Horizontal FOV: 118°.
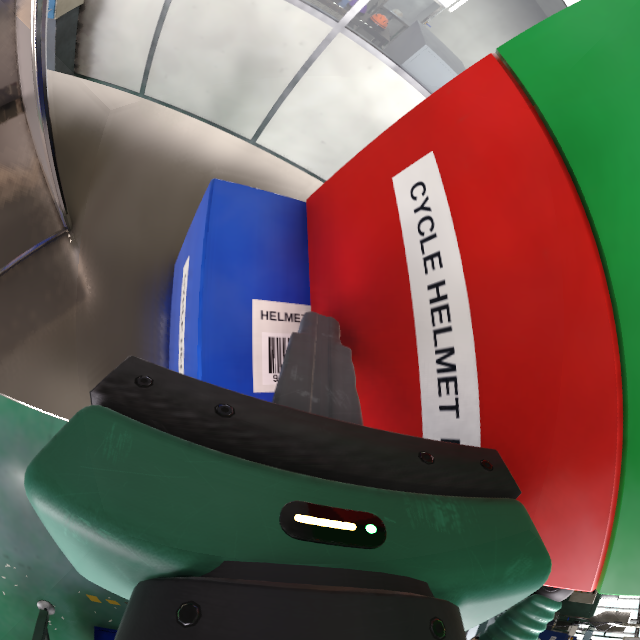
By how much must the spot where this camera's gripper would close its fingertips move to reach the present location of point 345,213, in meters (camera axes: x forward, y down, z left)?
(0.008, -0.077, -0.019)

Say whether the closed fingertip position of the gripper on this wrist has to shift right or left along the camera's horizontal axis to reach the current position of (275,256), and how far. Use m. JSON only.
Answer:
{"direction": "left", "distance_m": 0.030}

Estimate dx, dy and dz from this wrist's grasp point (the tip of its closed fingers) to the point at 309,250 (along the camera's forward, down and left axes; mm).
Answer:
(43, -60, 6)

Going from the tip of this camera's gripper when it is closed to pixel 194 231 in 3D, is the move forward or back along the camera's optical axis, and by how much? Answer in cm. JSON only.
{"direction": "forward", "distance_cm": 4.6}

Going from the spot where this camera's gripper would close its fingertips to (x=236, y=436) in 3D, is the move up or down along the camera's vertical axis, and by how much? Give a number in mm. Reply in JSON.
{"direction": "down", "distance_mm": 16}

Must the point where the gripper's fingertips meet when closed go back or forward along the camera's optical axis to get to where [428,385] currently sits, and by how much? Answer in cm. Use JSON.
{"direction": "back", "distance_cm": 5.5}

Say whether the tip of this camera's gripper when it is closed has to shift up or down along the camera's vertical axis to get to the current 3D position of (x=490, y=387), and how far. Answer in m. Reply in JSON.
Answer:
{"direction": "down", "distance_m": 0.019}

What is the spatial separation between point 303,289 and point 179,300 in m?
0.126

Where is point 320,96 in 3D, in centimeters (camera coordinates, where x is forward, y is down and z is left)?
(154.6, -135.6, -0.3)

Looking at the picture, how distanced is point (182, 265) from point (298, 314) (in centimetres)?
13.9

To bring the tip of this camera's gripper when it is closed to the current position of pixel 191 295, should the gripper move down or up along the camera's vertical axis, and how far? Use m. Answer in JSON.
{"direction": "up", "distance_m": 0.025}

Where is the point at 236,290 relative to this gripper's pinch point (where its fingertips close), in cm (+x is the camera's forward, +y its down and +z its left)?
(0.9, -2.6, 5.2)

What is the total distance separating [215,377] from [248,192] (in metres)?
0.134

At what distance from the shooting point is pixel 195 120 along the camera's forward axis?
39.2 cm

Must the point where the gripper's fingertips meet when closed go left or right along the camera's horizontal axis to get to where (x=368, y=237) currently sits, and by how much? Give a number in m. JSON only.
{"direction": "right", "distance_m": 0.030}

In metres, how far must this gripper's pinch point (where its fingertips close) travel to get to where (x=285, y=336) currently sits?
0.030

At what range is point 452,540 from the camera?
0.046m

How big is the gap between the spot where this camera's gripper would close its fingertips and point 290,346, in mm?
57

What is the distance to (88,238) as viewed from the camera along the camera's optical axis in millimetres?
286

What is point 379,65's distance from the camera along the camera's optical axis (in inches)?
50.42
